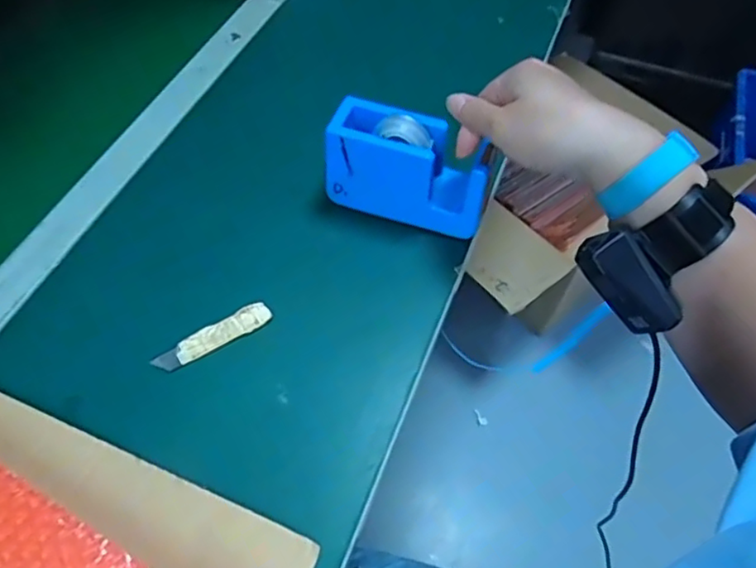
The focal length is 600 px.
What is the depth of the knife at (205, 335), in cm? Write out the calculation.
Edge pixels: (154, 366), (269, 308)
Actual span across the view: about 9.5 cm
Apparent span = sqrt((269 - 154)^2 + (366 - 308)^2) = 129 px
Distance = focal length * actual span / apparent span = 600 * 9.5 / 129 = 44.2 cm
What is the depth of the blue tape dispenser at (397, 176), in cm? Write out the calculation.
Edge pixels: (324, 144), (485, 188)
Actual span across the view: about 13.4 cm
Apparent span = sqrt((485 - 324)^2 + (188 - 144)^2) = 167 px
Distance = focal length * actual span / apparent span = 600 * 13.4 / 167 = 48.1 cm
